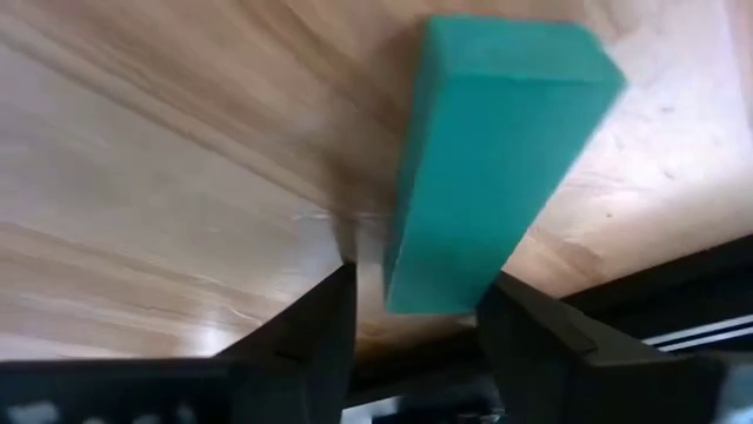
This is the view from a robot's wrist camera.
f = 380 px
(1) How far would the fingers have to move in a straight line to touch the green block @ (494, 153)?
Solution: Roughly 5.9 centimeters.
